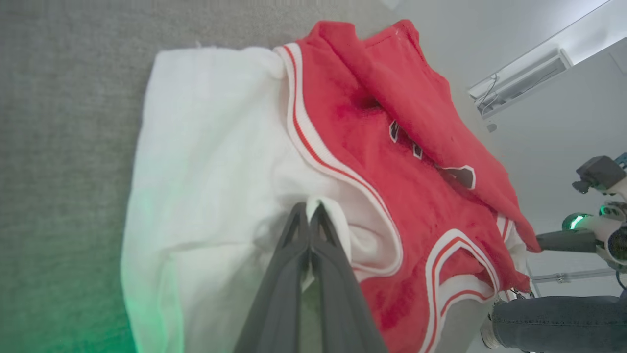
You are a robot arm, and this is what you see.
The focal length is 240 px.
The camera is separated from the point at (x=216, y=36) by 0.131 m.
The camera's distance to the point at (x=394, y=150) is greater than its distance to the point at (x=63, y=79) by 0.096 m.
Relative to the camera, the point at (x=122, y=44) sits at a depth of 0.100 m.
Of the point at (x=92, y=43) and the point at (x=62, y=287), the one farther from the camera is the point at (x=92, y=43).
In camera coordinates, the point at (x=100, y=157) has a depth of 0.081 m.
